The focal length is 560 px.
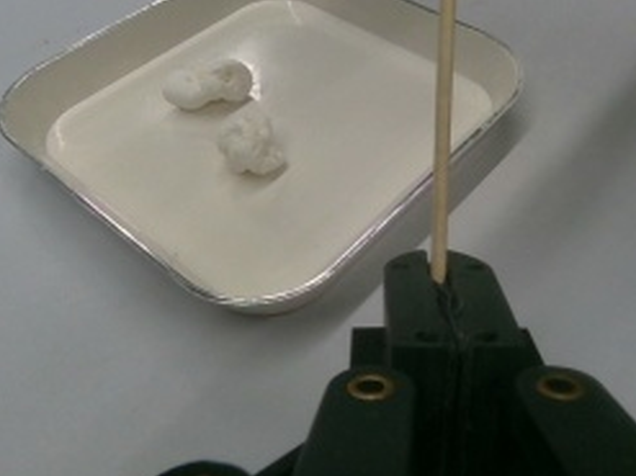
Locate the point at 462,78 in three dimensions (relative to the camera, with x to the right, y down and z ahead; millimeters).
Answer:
(59, -65, 227)

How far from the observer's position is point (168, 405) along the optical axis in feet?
0.510

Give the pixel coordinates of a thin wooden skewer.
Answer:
[444,111]

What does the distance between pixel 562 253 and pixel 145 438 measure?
0.444 feet

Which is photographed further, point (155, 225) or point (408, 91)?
point (408, 91)

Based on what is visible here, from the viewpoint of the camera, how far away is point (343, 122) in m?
0.217

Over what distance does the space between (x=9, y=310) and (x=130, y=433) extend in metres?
0.061

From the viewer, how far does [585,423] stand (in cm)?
6.0

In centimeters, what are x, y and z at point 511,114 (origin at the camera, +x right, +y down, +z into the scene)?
(7.6, -4.9, 21.6)

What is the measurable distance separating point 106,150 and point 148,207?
0.118 feet

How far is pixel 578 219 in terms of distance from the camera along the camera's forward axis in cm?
18.1

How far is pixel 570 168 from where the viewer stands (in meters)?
0.195

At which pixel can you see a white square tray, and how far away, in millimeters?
(256, 299), 154 millimeters

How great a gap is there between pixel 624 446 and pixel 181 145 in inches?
7.46

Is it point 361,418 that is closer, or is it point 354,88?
point 361,418

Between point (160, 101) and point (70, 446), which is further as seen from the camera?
point (160, 101)

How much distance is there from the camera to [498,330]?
0.256 ft

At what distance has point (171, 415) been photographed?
0.504ft

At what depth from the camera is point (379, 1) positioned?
243mm
